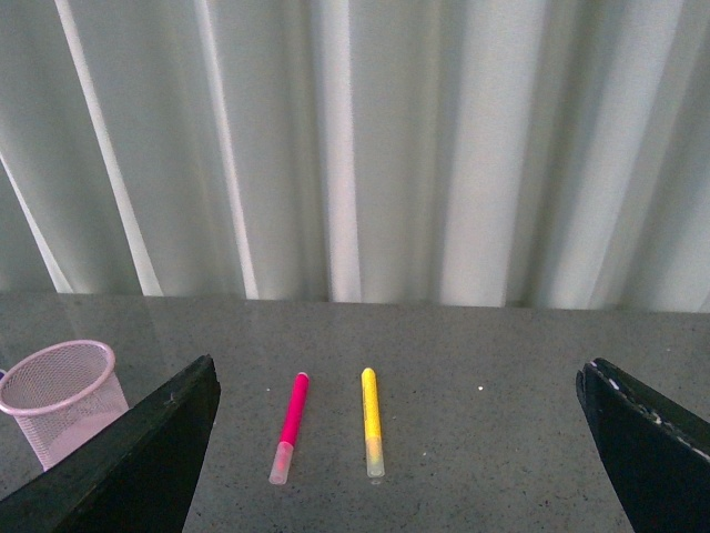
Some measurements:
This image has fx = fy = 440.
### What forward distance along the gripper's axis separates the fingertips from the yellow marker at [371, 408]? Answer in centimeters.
25.2 centimeters from the fingertips.

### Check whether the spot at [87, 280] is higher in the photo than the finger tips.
Yes.

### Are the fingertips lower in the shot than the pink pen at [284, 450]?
No.

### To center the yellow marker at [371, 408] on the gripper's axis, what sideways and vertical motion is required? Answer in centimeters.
The gripper should go 0.7 centimeters to the right and 28.4 centimeters down.

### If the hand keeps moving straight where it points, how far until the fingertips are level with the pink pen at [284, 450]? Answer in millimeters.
It's 202 millimeters.

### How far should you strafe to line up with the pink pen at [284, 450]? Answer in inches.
3.0 inches to the left or so.

